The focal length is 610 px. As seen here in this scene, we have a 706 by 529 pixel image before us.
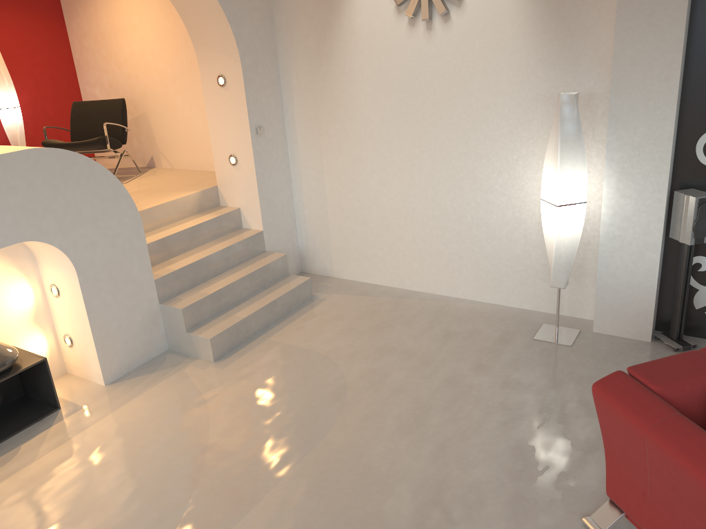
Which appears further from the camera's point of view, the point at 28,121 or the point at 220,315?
the point at 28,121

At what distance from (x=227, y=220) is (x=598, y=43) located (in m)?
3.37

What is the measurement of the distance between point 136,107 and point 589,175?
486 centimetres

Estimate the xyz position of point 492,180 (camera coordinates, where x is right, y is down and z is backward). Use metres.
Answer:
(1.11, -0.67, -4.87)

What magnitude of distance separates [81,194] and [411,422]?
2.62 meters

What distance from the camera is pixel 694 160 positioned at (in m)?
4.07

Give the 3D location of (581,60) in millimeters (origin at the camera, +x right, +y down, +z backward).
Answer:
(1582, -1410, -4233)

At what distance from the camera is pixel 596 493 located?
3070 millimetres

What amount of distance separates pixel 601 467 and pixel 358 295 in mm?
2796

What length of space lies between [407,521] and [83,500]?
1.75 meters

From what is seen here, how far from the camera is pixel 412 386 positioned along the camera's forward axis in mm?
4114

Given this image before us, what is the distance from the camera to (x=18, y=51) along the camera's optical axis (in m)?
6.54

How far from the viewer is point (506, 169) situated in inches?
188

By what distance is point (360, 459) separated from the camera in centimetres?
345

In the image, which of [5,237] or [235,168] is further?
[235,168]

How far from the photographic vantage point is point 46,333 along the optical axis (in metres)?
4.47

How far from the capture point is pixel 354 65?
204 inches

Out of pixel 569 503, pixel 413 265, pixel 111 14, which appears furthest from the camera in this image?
pixel 111 14

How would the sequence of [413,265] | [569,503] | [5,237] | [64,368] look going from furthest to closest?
[413,265]
[64,368]
[5,237]
[569,503]

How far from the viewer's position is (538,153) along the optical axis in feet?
15.1

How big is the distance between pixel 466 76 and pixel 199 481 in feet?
11.2

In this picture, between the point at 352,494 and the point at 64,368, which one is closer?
the point at 352,494

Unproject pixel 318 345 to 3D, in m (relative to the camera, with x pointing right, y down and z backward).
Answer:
(-0.27, 0.63, -4.76)
